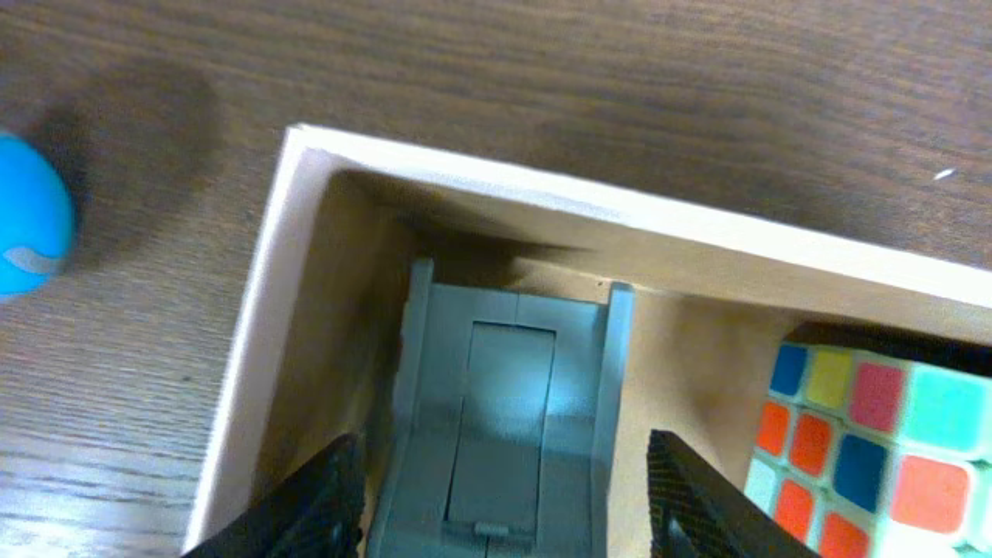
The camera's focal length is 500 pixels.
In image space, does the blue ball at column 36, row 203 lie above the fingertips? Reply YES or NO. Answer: YES
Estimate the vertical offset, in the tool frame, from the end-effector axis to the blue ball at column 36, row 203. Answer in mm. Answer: up by 30 millimeters
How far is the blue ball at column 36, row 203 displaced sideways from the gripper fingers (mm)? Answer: left by 135 millimeters
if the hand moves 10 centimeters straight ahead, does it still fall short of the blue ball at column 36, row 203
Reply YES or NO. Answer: NO
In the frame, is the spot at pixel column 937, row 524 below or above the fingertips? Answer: below
